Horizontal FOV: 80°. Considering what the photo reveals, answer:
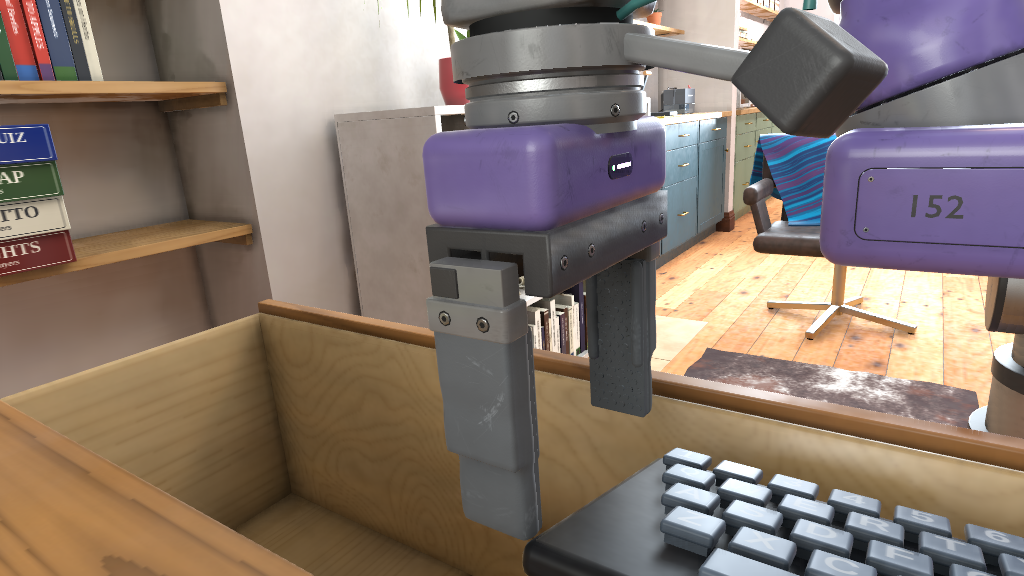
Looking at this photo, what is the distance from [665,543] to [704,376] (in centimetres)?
209.5

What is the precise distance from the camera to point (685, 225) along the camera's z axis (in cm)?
383.3

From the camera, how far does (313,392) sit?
21.90 inches

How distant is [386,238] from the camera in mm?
1708

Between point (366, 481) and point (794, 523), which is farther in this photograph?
point (366, 481)

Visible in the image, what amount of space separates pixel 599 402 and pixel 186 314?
1.80 m

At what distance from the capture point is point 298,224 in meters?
1.69

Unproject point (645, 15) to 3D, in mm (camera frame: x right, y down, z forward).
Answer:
(47, -95, 212)

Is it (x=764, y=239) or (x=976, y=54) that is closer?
(x=976, y=54)

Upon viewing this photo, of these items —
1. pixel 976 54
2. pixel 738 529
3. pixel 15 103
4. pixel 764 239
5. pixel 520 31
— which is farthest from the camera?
pixel 764 239

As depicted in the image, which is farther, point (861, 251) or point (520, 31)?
point (861, 251)

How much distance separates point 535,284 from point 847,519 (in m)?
0.15

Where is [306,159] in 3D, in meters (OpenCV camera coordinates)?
(-0.570, -0.356, 1.685)

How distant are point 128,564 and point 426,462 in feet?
1.00

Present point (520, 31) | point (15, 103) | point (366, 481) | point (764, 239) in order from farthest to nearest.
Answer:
point (764, 239)
point (15, 103)
point (366, 481)
point (520, 31)

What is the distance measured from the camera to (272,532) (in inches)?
22.31

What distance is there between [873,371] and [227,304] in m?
2.16

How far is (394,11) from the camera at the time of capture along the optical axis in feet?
6.22

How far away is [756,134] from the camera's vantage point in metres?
5.04

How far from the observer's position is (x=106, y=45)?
61.11 inches

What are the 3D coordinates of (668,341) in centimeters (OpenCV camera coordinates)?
(65.4, 22.3, 253.8)

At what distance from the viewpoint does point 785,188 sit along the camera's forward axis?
2.72 metres

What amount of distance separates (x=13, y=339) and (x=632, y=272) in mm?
1728
